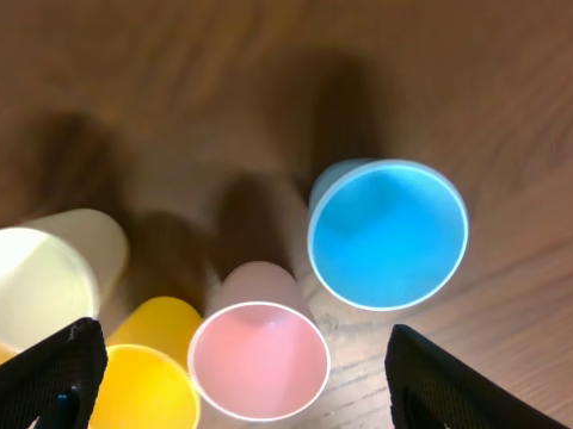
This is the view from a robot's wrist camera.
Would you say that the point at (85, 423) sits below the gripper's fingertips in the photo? Yes.
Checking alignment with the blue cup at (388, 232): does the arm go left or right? Right, as far as I can tell.
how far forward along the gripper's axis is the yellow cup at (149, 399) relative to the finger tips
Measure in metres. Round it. The yellow cup at (149, 399): 0.12 metres.
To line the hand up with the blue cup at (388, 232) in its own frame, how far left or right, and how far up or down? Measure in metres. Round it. Go 0.10 metres to the right and 0.05 metres down.
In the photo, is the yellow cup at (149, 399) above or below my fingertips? In the photo, the yellow cup at (149, 399) is below the fingertips.
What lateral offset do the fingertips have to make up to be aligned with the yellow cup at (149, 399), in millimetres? Best guess: 65 millimetres to the left.
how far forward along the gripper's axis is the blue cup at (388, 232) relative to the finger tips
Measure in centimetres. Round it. About 15 centimetres along the axis.
